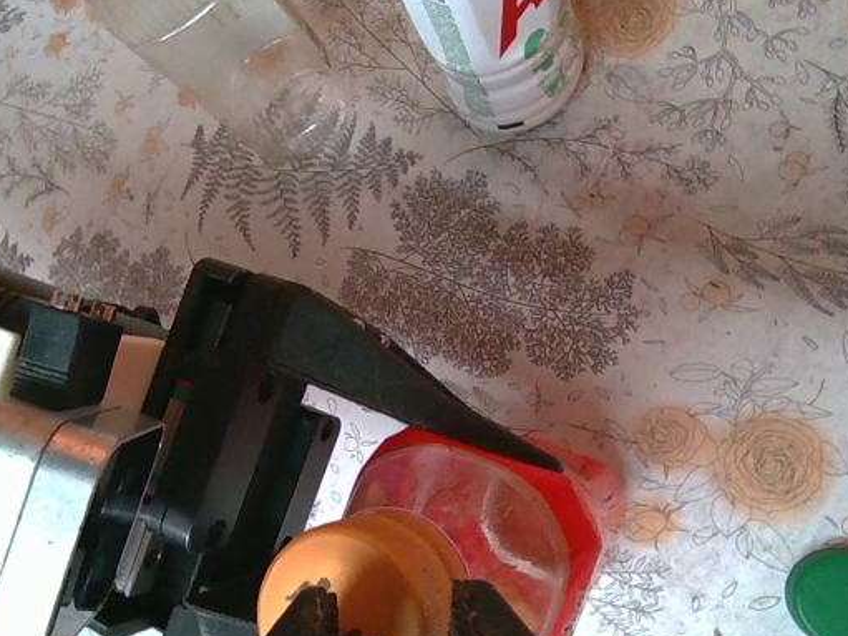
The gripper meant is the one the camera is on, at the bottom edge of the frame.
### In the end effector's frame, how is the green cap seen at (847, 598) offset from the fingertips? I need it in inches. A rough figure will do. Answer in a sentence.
In gripper coordinates, the offset from the fingertips to the green cap seen at (847, 598) is 7 inches to the right, 4 inches down and 5 inches forward.

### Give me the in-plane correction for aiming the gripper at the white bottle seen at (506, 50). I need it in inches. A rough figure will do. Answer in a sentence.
Lining the jaws up with the white bottle seen at (506, 50) requires a translation of 2 inches to the right and 3 inches up.

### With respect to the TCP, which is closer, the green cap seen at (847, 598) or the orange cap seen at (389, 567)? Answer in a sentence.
Of the two candidates, the green cap seen at (847, 598) and the orange cap seen at (389, 567), the one nearest the TCP is the orange cap.

